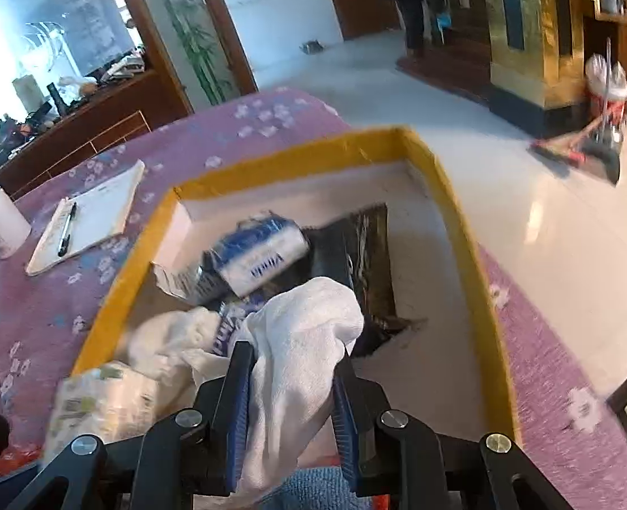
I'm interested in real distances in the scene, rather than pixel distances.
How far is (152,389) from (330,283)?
8.3cm

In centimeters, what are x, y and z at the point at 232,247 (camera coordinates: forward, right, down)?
(22.1, -5.2, -0.5)

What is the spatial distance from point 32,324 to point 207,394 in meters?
0.346

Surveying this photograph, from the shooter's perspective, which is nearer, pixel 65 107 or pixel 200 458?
pixel 200 458

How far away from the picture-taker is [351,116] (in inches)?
88.59

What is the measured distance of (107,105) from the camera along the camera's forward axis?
93.9cm

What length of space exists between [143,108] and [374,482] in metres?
1.238

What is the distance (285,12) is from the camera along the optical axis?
3.632 meters

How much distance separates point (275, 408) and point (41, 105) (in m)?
1.446

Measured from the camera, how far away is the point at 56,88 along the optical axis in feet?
3.015

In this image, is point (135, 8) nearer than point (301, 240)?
No

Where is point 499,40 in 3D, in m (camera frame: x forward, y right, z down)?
(1.495, 1.088, -1.209)

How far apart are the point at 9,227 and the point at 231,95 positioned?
3.342 feet

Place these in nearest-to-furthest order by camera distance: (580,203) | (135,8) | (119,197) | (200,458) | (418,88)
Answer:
(200,458) < (119,197) < (135,8) < (580,203) < (418,88)

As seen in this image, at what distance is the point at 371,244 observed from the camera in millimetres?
202

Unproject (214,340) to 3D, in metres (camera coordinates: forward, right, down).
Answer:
(0.167, -0.049, 0.043)

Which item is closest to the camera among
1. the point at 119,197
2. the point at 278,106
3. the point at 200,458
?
the point at 200,458

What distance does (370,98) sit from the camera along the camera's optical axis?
242.8 cm

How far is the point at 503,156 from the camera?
5.131 feet

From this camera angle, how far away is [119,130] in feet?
3.303

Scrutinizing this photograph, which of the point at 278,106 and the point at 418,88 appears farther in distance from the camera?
the point at 418,88

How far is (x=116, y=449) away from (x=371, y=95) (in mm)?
2753

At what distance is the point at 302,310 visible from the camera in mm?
121
